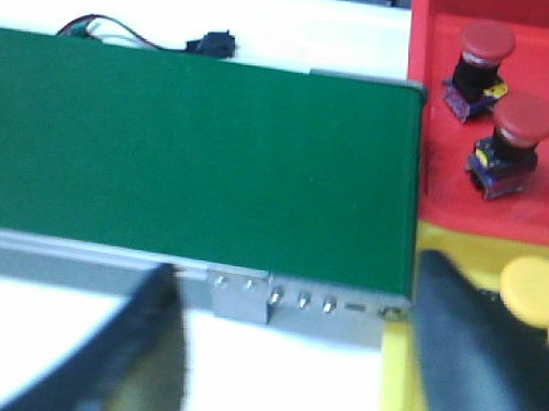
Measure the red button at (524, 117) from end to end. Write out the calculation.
Actual size ~ 3.6 cm
Opposite edges: (505, 95), (542, 139)
Size in the image = sqrt((542 - 505)**2 + (139 - 95)**2) = 57 px
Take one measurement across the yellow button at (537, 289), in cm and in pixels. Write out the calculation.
Actual size ~ 3.6 cm
Opposite edges: (537, 257), (537, 327)
Size in the image = 327 - 257 = 70 px
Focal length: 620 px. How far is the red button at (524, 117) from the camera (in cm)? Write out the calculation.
Distance from the camera = focal length * actual size / size in the image = 620 * 3.6 / 57 = 39.2 cm
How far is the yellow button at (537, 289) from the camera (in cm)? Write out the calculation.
Distance from the camera = focal length * actual size / size in the image = 620 * 3.6 / 70 = 31.9 cm
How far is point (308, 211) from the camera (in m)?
0.352
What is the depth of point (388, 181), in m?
0.366
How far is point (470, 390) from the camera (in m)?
0.088
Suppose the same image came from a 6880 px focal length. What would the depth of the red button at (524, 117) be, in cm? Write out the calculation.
Distance from the camera = focal length * actual size / size in the image = 6880 * 3.6 / 57 = 434.5 cm
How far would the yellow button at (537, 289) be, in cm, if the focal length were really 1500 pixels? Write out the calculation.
Distance from the camera = focal length * actual size / size in the image = 1500 * 3.6 / 70 = 77.1 cm
